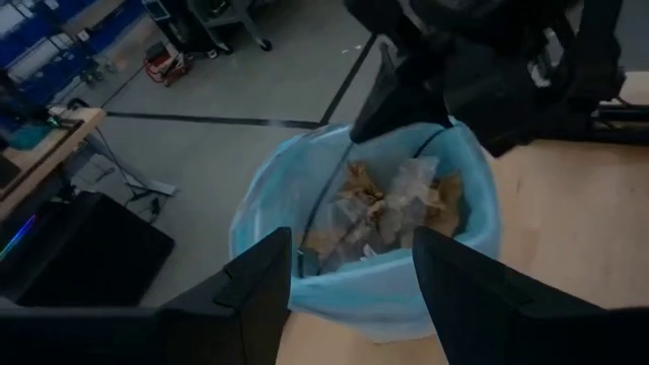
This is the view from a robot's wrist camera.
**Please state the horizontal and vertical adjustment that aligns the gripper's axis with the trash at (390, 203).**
right: 5.8 cm, down: 8.3 cm

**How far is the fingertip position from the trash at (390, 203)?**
25.0 cm

